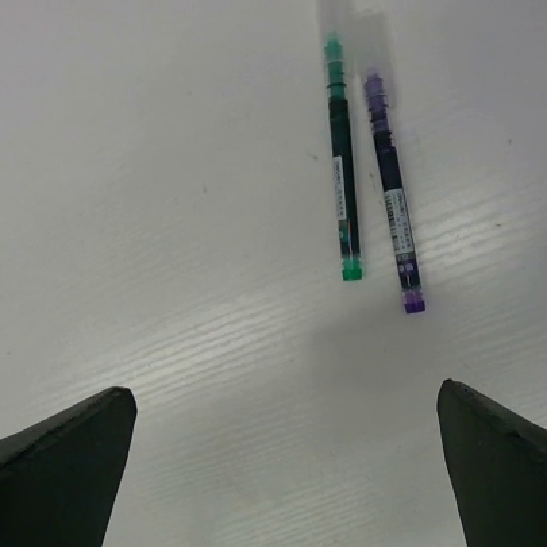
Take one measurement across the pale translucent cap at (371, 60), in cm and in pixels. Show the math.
Physical size ≈ 1.8 cm
Opposite edges: (355, 63), (392, 58)
Size in pixels = sqrt((392 - 355)^2 + (63 - 58)^2) = 37 px
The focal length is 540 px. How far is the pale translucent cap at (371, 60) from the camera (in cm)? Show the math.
Depth = focal length * physical size / size in pixels = 540 * 1.8 / 37 = 26.3 cm
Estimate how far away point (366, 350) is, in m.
0.260
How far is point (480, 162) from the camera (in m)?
0.245
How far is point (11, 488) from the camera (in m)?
0.088
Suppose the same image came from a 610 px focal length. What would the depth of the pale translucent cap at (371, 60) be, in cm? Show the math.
Depth = focal length * physical size / size in pixels = 610 * 1.8 / 37 = 29.7 cm
